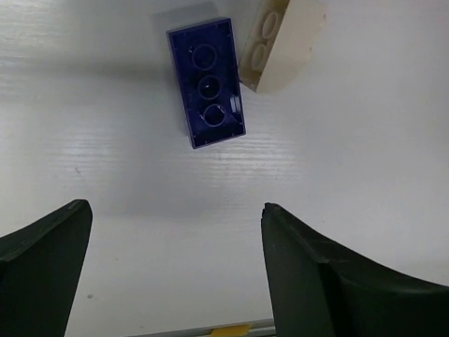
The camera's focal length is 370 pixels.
Suppose a robot labels objects in order along a horizontal pass, and the dark blue brick at (x=207, y=81) gets an earlier label than the whitish brick at (x=280, y=42). Did it start at the right or left?
left

If you number the objects in this photo along a horizontal line so that the dark blue brick at (x=207, y=81) gets a smaller number than the whitish brick at (x=280, y=42), do you start counting from the left or right?
left

